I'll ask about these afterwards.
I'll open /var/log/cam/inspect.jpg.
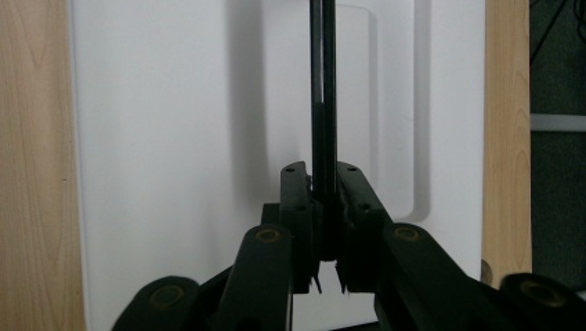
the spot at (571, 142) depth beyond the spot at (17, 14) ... 100.8 cm.
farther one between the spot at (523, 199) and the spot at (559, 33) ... The spot at (559, 33).
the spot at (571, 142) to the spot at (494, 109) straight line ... 127.7 cm.
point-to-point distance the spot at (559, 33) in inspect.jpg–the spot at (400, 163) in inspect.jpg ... 153.6 cm.
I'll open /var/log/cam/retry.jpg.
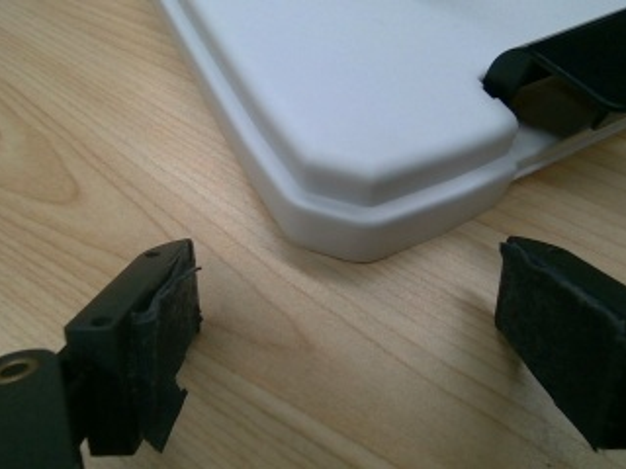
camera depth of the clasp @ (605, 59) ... 9.8 cm.
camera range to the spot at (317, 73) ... 11.2 cm.
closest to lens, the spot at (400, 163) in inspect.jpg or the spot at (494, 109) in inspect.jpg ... The spot at (400, 163) in inspect.jpg.
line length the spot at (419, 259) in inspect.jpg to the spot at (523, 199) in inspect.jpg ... 37.4 cm.
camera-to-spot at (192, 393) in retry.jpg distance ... 10.1 cm.
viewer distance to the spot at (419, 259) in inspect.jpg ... 6.3 cm.
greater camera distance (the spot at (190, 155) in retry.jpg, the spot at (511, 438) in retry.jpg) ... The spot at (190, 155) in retry.jpg.
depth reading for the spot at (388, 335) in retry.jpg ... 11.0 cm.
